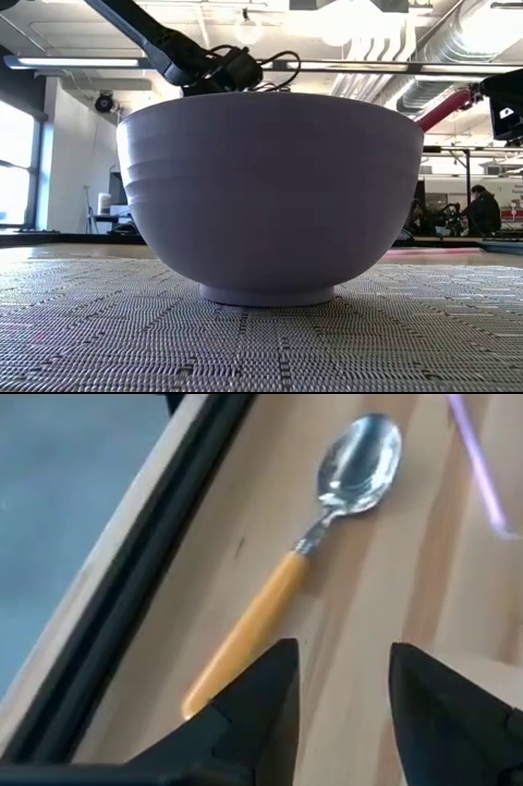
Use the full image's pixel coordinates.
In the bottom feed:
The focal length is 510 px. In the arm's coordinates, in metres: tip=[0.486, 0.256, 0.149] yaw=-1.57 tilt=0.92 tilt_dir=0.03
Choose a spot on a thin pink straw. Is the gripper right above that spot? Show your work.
Thin pink straw: pixel (461, 411)
Where the gripper would land: (342, 784)
Offset right in the picture: about 0.079 m
Offset up in the picture: about 0.210 m
Picture right, in the arm's axes = (cos(yaw), sin(yaw)) = (cos(-1.57), sin(-1.57)) = (0.001, -1.000)
Picture up, in the arm's axes = (-sin(yaw), cos(yaw)) = (1.000, 0.001)
Move = offset right * picture right + offset up * picture up = 0.079 * (0.001, -1.000) + 0.210 * (1.000, 0.001) = (0.210, -0.079) m
Target = tip + move = (0.486, 0.256) + (0.210, -0.079) = (0.696, 0.177) m
Distance to move = sqrt(0.210^2 + (-0.079)^2) = 0.224 m
Lined up (within 0.02 m)? 0.224 >= 0.02, so no
